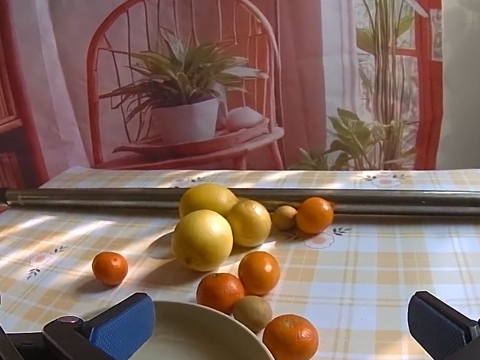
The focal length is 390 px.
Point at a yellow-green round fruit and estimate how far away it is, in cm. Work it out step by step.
Location: (202, 238)
Edges: (185, 267), (219, 214)
Apparent size = sqrt((219 - 185)^2 + (267 - 214)^2) = 63 px
True size: about 5.5 cm
Distance = focal length * true size / apparent size = 390 * 5.5 / 63 = 34.0 cm
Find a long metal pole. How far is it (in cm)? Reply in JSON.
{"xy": [350, 202], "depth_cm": 40.8}
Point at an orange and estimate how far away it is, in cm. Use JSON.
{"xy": [292, 339], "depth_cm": 23.5}
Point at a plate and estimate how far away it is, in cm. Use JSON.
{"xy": [196, 341], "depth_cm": 25.6}
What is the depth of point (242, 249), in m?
0.38
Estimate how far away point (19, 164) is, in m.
0.65
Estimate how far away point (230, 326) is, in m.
0.25
